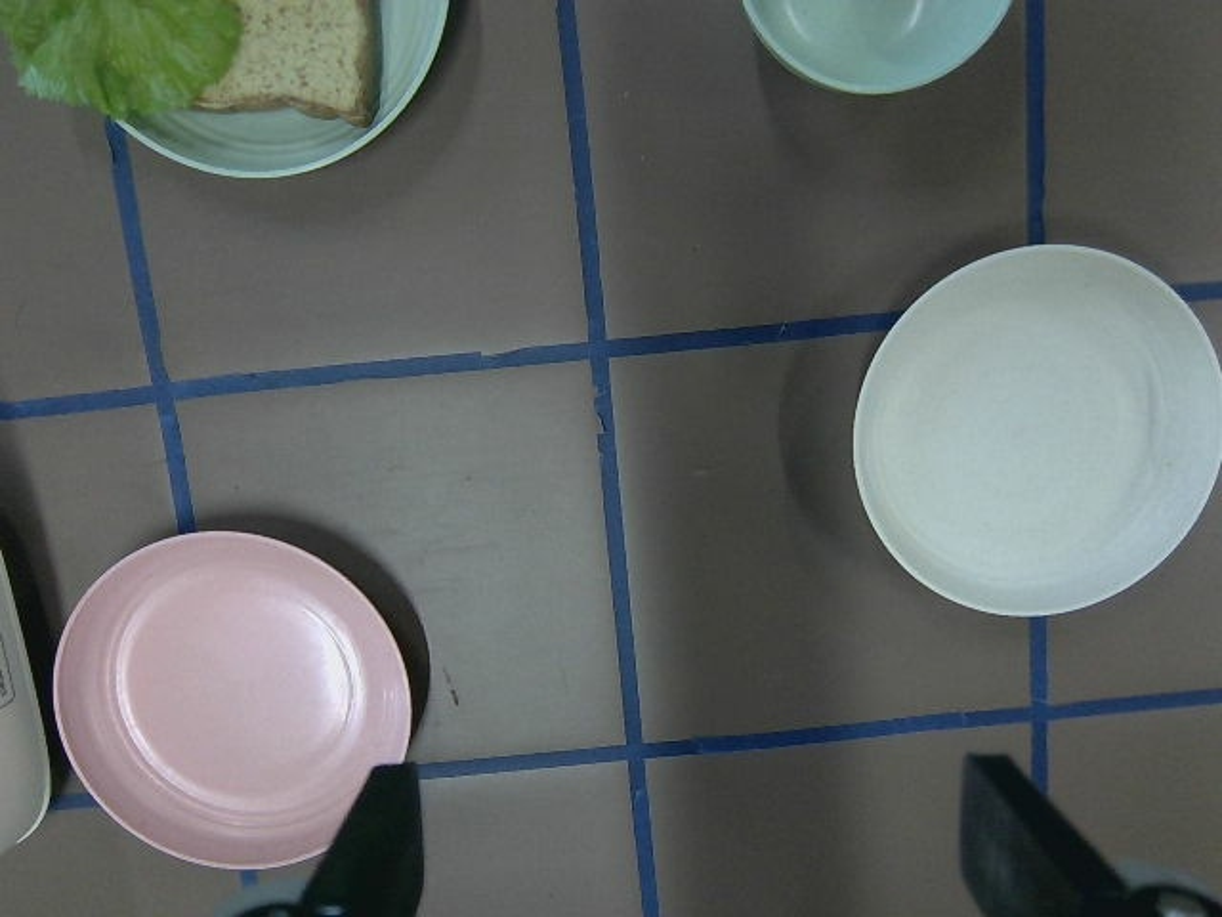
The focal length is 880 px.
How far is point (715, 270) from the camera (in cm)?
48.4
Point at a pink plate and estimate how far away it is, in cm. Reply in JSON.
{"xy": [231, 696], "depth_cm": 52.6}
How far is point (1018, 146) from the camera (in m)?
0.472
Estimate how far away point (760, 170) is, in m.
0.475
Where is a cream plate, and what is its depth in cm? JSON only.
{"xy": [1039, 432], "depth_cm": 49.2}
